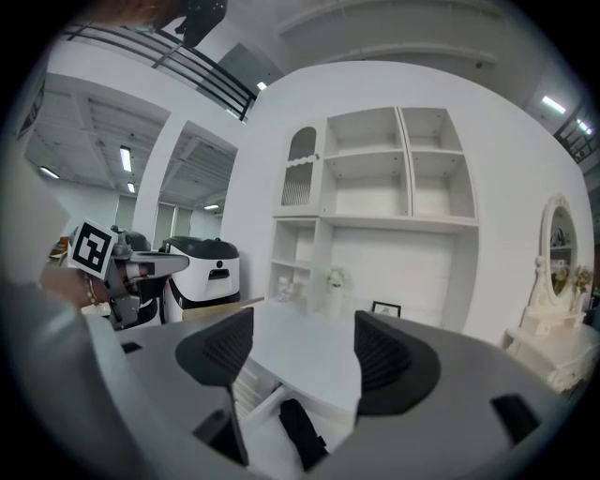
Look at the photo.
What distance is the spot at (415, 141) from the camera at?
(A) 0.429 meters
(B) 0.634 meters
B
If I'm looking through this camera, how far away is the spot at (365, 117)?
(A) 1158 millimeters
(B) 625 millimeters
B
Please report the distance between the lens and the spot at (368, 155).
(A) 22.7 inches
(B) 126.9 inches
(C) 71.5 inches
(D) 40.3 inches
A
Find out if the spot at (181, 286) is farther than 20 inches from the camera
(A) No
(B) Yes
B
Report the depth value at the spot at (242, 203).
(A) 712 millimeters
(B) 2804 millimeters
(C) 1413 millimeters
C
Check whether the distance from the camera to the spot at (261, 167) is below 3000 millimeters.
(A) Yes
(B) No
A
